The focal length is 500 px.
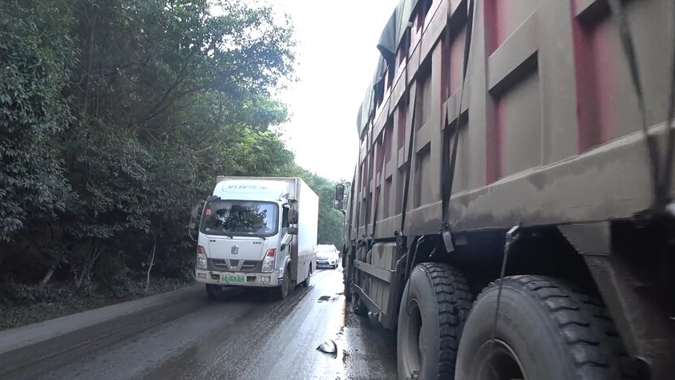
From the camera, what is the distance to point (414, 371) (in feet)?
13.5

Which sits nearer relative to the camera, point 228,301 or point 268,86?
point 228,301

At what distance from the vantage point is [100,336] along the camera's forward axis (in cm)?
777

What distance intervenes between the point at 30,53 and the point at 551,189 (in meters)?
7.85

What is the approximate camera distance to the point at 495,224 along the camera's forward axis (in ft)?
8.83

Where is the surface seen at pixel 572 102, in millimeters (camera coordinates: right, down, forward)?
(995, -369, 2080)

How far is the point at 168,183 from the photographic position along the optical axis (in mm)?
13285

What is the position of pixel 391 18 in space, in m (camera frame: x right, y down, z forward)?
(0.66, -2.06, 6.05)

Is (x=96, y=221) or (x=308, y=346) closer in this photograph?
(x=308, y=346)

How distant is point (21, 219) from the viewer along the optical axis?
26.5 ft

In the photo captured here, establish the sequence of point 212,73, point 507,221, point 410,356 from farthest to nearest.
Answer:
point 212,73 → point 410,356 → point 507,221

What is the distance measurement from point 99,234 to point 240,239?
3054 millimetres

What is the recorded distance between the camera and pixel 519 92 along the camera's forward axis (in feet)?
8.79

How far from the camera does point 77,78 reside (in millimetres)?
11712

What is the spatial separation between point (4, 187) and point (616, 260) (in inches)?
321

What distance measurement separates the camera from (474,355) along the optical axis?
103 inches

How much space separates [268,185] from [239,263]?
2.23m

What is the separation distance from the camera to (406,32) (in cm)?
549

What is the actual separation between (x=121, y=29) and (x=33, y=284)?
597 centimetres

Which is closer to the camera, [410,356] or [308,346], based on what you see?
[410,356]

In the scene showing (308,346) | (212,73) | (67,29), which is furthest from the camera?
(212,73)

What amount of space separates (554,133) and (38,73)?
7815mm

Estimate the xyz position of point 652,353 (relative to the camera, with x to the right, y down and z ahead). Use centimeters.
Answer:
(105, 54, 159)
